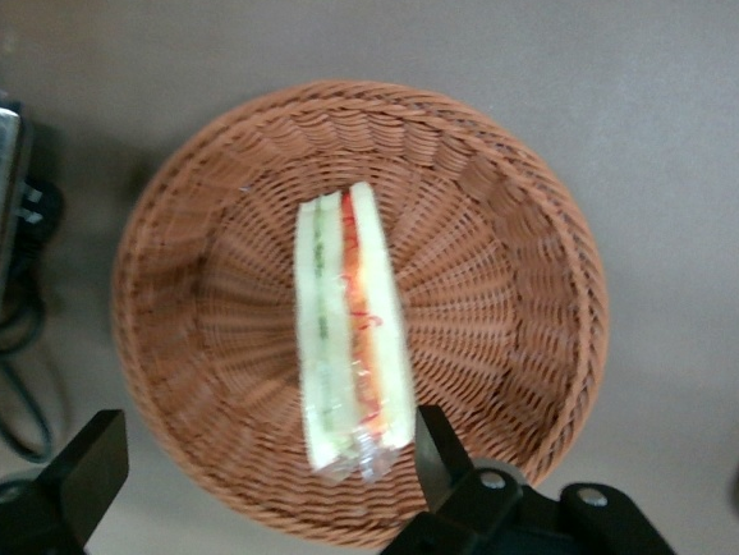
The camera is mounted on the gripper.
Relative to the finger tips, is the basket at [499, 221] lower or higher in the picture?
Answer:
higher
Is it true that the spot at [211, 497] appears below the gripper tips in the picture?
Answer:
yes
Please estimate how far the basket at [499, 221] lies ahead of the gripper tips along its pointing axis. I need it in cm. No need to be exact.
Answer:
around 15 cm
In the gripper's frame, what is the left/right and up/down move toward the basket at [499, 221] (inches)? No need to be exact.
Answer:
right by 4 in and up by 2 in
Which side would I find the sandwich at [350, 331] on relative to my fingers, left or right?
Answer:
right
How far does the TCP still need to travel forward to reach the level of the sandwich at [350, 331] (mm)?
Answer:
around 83 mm
